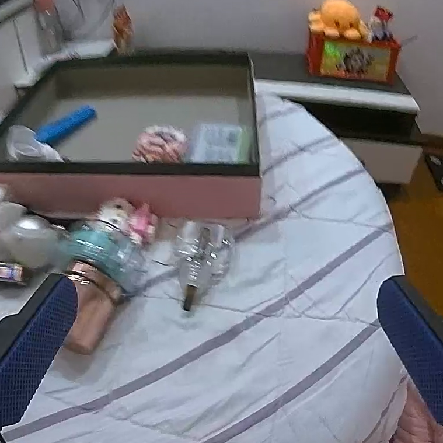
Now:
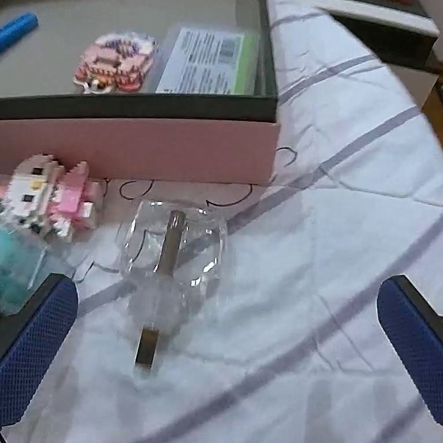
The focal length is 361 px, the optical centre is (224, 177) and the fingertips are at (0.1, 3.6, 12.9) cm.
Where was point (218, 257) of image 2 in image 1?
[229, 255]
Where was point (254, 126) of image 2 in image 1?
[248, 180]
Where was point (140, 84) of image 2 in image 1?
[179, 159]
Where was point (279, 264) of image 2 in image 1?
[265, 259]
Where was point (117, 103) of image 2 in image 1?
[164, 167]
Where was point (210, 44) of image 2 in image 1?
[221, 135]
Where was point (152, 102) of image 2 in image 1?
[186, 167]
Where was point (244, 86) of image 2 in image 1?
[242, 159]
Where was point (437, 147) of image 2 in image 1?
[373, 191]
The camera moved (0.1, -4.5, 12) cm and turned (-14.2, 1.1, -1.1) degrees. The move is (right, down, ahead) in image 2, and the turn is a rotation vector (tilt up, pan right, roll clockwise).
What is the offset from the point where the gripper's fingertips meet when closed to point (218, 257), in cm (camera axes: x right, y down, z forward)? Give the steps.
Same point in image 1: (229, 255)
Lens distortion: small
Without the rotation = (229, 255) rotated by (14.2, -1.1, 1.1) degrees = (221, 164)
Parallax in y = 164 - 257 = -93 px
Pixels from centre = 164 - 177 = -13 px
Depth = (focal length · move down - pixels from centre · move ahead) / parallax = (361 · (-4.5) - (-13) · 12) / (-93) = (-1624.5 - (-156)) / (-93) = -1468.5 / (-93) = 15.8 cm
Right of the camera = (x - centre x) · depth / focal length = (218 - 224) · 15.8 / 361 = -0.3 cm
Down from the camera = (y - centre y) · depth / focal length = (257 - 177) · 15.8 / 361 = 3.5 cm
From the fingertips = (right, down, depth) - fingertips = (-0.3, 3.5, 15.8) - (0.1, 3.6, 12.9) = (-0.4, -0.1, 2.9) cm
Between the fingers? no
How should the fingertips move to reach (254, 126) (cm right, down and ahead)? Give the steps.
Same point in image 1: (248, 180)
Lens distortion: small
Without the rotation = (248, 180) rotated by (14.2, -1.1, 1.1) degrees = (242, 89)
Parallax in y = 89 - 126 = -37 px
Pixels from centre = 89 - 177 = -88 px
Depth = (focal length · move down - pixels from centre · move ahead) / parallax = (361 · (-4.5) - (-88) · 12) / (-37) = (-1624.5 - (-1056)) / (-37) = -568.5 / (-37) = 15.4 cm
Right of the camera = (x - centre x) · depth / focal length = (254 - 224) · 15.4 / 361 = 1.3 cm
Down from the camera = (y - centre y) · depth / focal length = (126 - 177) · 15.4 / 361 = -2.2 cm
From the fingertips = (right, down, depth) - fingertips = (1.3, -2.2, 15.4) - (0.1, 3.6, 12.9) = (1.2, -5.8, 2.5) cm
Between the fingers? no
